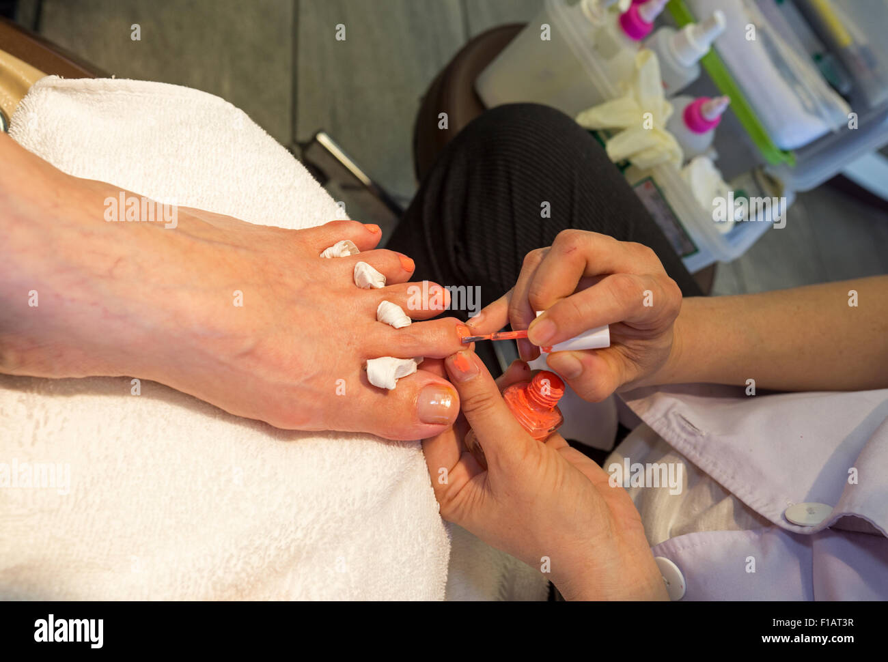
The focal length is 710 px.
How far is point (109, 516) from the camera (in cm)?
25.9
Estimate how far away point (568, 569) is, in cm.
30.3
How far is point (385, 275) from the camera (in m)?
0.343
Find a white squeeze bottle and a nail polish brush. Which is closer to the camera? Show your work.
White squeeze bottle: pixel (684, 50), depth ~ 51.1 cm
Nail polish brush: pixel (565, 346), depth ~ 30.9 cm
Depths: 30.9 < 51.1
Closer to the camera: nail polish brush
